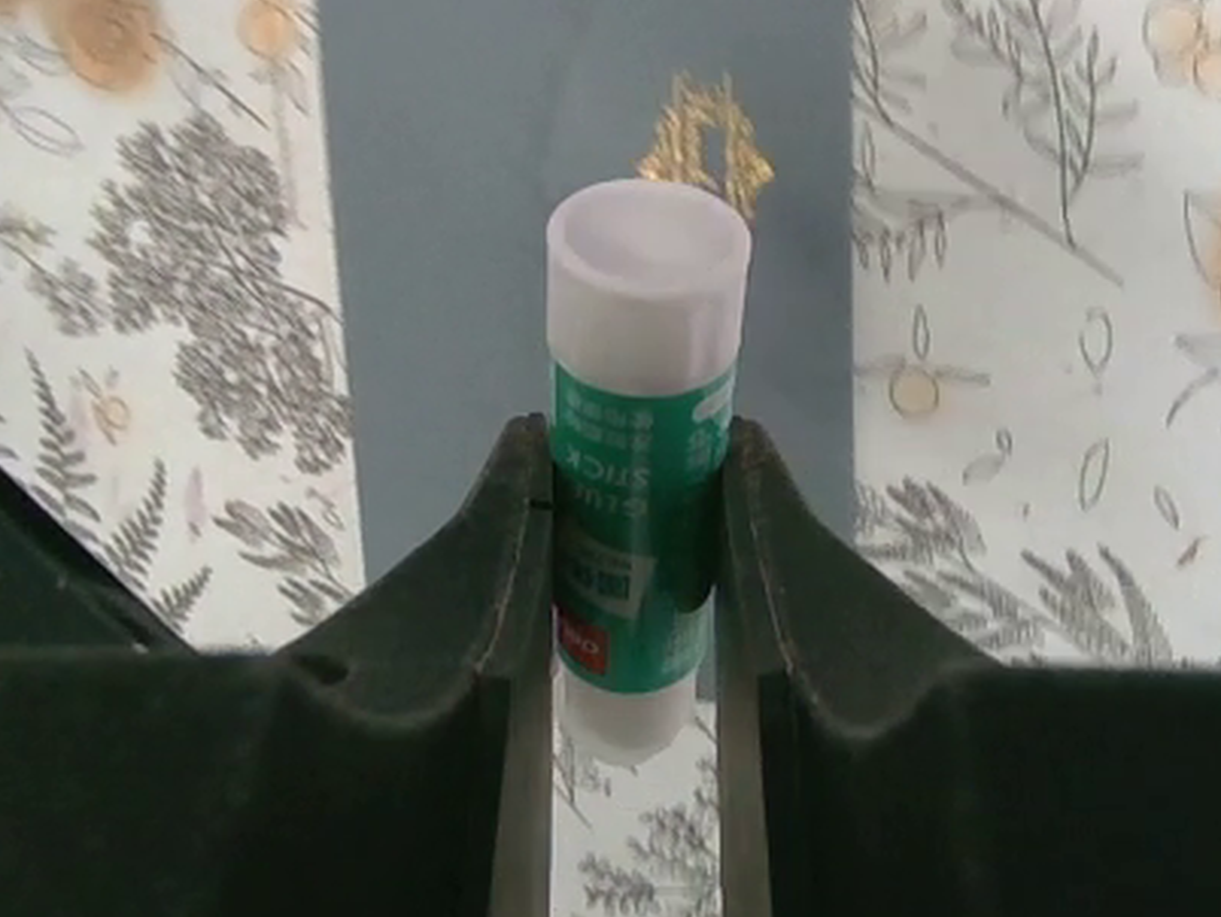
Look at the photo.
How far does the glue stick at column 648, row 256 lie from the point of view of this shot, in millimeters? No need to be exact. 110
What's the actual width across the glue stick at column 648, row 256, in millimeters? No need to be exact. 17
